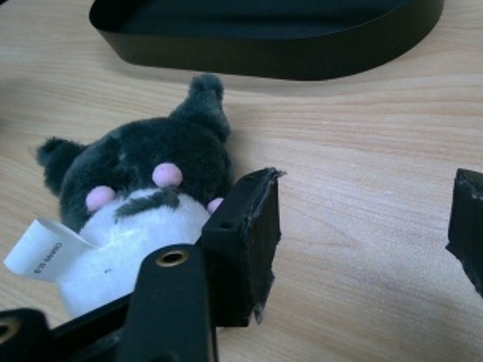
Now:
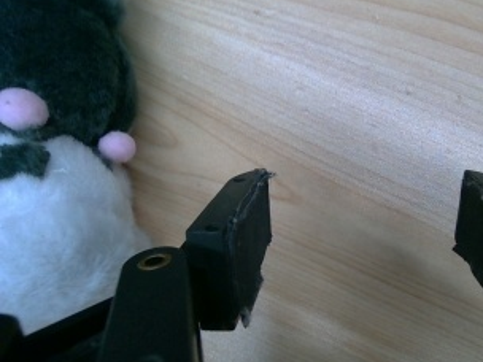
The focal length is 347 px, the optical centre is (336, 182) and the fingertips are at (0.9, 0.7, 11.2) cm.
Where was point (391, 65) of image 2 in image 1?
[422, 137]
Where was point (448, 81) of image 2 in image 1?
[473, 139]
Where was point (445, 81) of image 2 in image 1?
[470, 139]
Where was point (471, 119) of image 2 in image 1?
out of view
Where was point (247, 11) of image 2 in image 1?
[309, 125]
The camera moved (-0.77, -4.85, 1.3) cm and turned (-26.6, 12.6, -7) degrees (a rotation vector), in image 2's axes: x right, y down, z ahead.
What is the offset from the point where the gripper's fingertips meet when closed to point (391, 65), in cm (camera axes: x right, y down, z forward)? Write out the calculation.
Same point in image 1: (422, 137)
Lens distortion: small
Without the rotation = (422, 137) rotated by (26.6, -12.6, 7) degrees = (368, -38)
Shift in y = -38 − 65 = -103 px
Pixels from centre = -38 − 182 = -220 px
Depth = (focal length × move down − pixels from centre × move ahead) ÷ shift = (347 × (-4.85) − (-220) × 1.3) ÷ (-103) = (-1682.95 − (-286)) ÷ (-103) = -1396.95 ÷ (-103) = 13.6 cm
Right of the camera = (x − centre x) × depth ÷ focal length = (391 − 336) × 13.6 ÷ 347 = 2.2 cm
Down from the camera = (y − centre y) × depth ÷ focal length = (65 − 182) × 13.6 ÷ 347 = -4.6 cm
Offset = (right, down, depth) − fingertips = (2.2, -4.6, 13.6) − (0.9, 0.7, 11.2) = (1.3, -5.3, 2.4) cm
Between the fingers? no
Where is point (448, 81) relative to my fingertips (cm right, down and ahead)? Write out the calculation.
Same point in image 1: (473, 139)
Lens distortion: small
Without the rotation = (473, 139) rotated by (26.6, -12.6, 7) degrees = (420, -23)
Shift in y = -23 − 81 = -104 px
Pixels from centre = -23 − 182 = -205 px
Depth = (focal length × move down − pixels from centre × move ahead) ÷ shift = (347 × (-4.85) − (-205) × 1.3) ÷ (-104) = (-1682.95 − (-266.5)) ÷ (-104) = -1416.45 ÷ (-104) = 13.6 cm
Right of the camera = (x − centre x) × depth ÷ focal length = (448 − 336) × 13.6 ÷ 347 = 4.4 cm
Down from the camera = (y − centre y) × depth ÷ focal length = (81 − 182) × 13.6 ÷ 347 = -4.0 cm
Offset = (right, down, depth) − fingertips = (4.4, -4.0, 13.6) − (0.9, 0.7, 11.2) = (3.5, -4.7, 2.4) cm
Between the fingers? no
